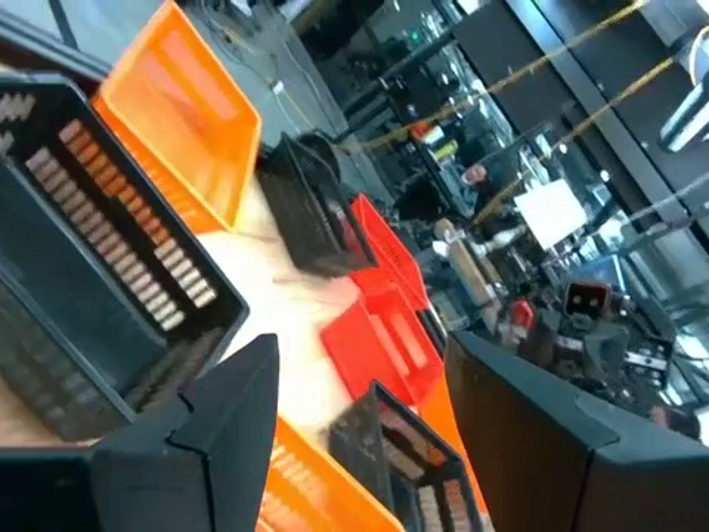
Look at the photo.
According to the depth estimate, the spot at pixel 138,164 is 9.7 inches from the camera.
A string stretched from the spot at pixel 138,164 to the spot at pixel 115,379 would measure 4.4 inches.
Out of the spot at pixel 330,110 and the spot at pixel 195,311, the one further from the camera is the spot at pixel 330,110.
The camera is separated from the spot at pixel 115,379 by 9.0 inches.
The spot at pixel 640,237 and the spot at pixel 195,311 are 157.0 inches apart.
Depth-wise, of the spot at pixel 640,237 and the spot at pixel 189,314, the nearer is the spot at pixel 189,314.
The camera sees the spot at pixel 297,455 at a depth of 9.9 inches.
